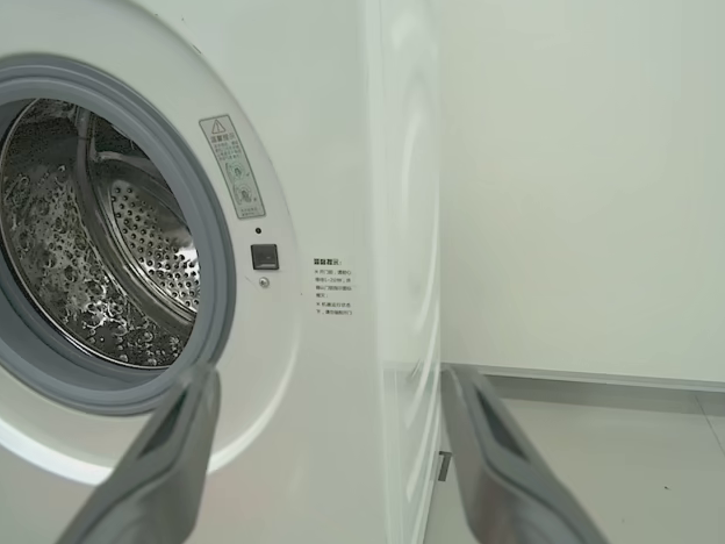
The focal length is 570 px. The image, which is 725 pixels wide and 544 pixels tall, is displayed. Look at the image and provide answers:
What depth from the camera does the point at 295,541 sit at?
20.11 inches

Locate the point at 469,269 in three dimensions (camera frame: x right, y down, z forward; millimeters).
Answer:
(186, -3, 1028)

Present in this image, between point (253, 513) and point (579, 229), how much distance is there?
70.1 centimetres

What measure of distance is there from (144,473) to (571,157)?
946 mm

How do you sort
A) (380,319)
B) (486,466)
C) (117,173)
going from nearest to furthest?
(486,466), (380,319), (117,173)

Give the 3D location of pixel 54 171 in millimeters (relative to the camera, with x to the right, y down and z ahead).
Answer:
(-390, -128, 703)

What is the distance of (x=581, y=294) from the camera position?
3.286 ft

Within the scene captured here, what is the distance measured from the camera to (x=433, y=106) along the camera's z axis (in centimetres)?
68.6

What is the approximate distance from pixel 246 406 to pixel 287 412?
0.157 feet

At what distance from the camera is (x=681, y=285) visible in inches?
37.75

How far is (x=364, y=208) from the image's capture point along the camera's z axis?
404mm

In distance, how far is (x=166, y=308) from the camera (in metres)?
0.741

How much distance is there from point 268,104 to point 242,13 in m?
0.057

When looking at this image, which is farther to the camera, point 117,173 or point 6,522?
point 117,173

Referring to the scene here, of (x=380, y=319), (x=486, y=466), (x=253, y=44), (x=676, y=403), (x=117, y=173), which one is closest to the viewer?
(x=486, y=466)

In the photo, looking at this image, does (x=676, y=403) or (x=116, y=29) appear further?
(x=676, y=403)

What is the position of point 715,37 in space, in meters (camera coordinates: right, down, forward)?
(0.474, -0.314, 0.837)

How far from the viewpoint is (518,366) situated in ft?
3.519

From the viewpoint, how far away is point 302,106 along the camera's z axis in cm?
38.9

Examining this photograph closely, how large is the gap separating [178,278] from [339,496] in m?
0.438

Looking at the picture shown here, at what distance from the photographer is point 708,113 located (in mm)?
870

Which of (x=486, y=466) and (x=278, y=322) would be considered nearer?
(x=486, y=466)

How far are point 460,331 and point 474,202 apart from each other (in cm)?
24.1
